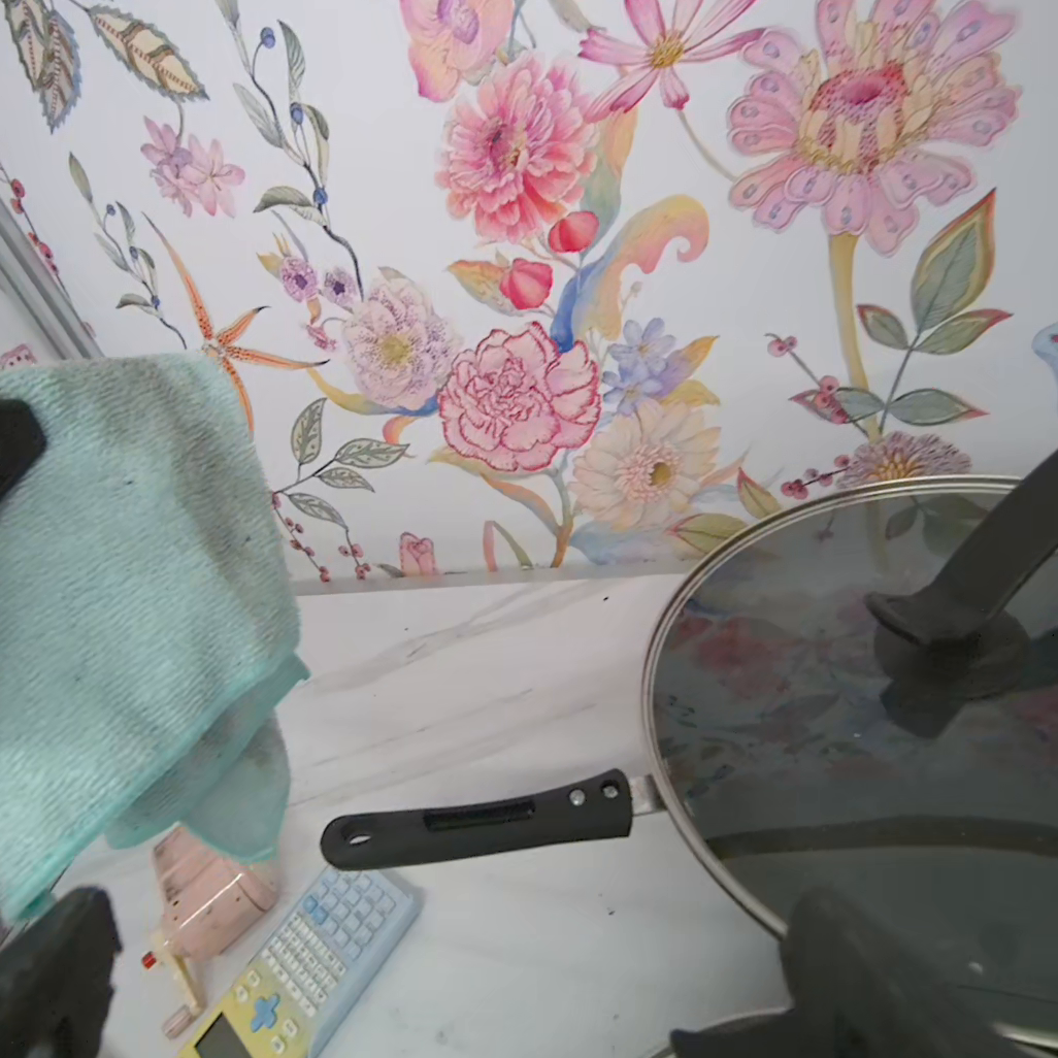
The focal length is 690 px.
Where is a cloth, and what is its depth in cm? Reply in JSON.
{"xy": [109, 621], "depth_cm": 22.1}
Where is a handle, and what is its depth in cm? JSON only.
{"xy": [584, 809], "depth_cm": 36.6}
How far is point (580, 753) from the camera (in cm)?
50.4
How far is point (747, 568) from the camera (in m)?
0.462
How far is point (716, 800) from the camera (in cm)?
35.1
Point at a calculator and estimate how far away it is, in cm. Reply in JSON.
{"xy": [267, 1029], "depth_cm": 42.4}
